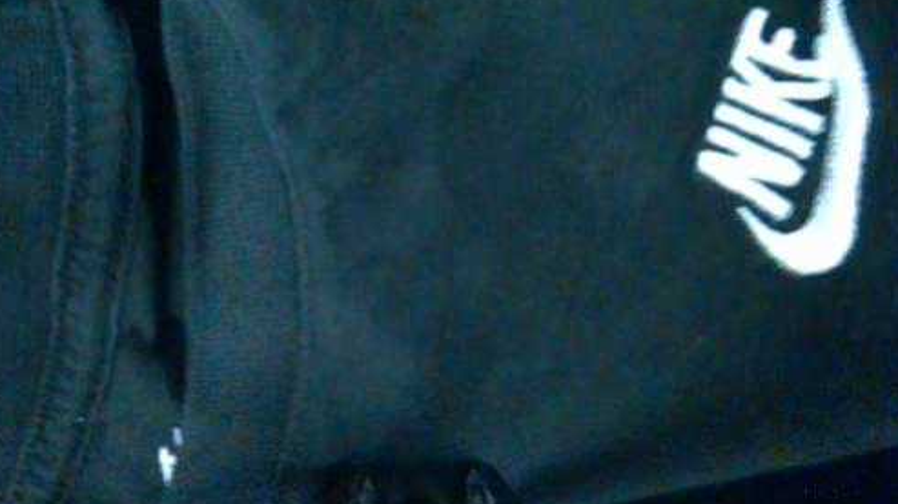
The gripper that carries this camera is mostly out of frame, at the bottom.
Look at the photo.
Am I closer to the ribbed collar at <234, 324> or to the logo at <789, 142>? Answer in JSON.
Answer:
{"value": "ribbed collar"}
